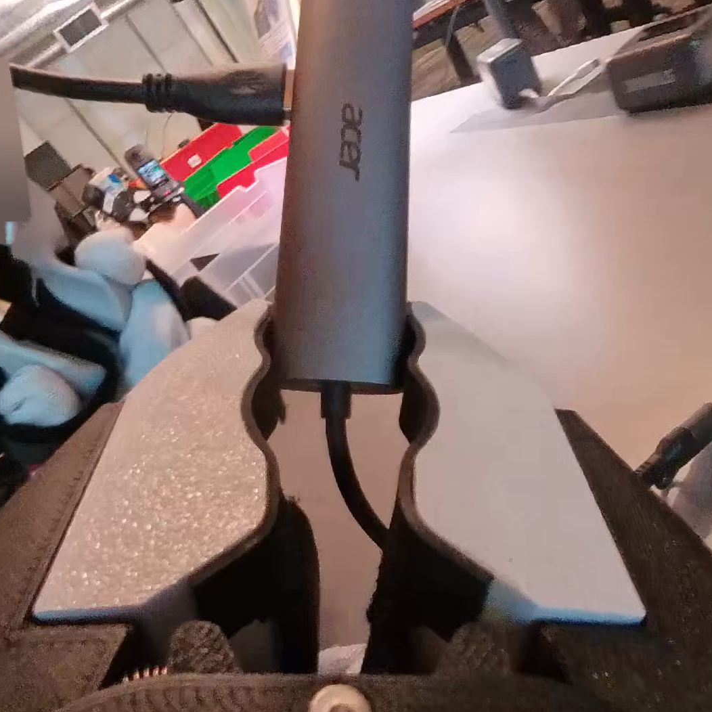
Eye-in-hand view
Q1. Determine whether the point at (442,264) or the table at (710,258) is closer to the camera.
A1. The table at (710,258)

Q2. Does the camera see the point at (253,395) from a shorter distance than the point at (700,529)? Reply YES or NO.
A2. YES

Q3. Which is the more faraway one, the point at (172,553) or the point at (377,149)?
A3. The point at (377,149)

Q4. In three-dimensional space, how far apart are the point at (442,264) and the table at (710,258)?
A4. 19.2 centimetres

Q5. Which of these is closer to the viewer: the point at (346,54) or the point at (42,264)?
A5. The point at (346,54)

